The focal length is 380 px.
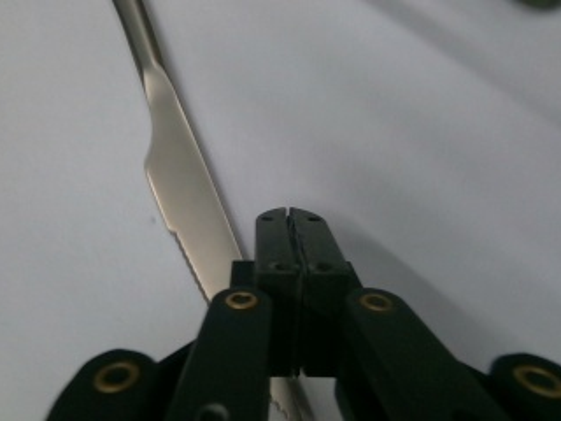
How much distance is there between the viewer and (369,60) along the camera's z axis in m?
0.135

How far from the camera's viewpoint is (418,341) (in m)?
0.062

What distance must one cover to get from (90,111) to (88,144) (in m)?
0.014

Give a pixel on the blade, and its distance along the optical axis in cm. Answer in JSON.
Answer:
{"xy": [179, 185], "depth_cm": 13.0}

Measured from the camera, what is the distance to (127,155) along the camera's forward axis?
13.4cm

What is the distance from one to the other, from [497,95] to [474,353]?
0.265ft

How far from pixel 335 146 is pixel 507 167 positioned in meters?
0.052

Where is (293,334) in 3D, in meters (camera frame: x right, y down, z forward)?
(0.003, 0.025, 0.079)

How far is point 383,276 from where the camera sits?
118mm

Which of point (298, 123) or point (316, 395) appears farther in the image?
point (298, 123)

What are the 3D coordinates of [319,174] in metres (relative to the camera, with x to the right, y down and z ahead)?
(0.013, -0.012, 0.127)

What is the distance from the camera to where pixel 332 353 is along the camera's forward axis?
0.079 meters

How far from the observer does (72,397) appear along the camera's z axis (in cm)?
5.0

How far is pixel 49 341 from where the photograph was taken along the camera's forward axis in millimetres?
121

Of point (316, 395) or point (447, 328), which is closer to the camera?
point (316, 395)

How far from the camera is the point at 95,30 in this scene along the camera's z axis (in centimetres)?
14.7

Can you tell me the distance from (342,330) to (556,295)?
0.253 feet
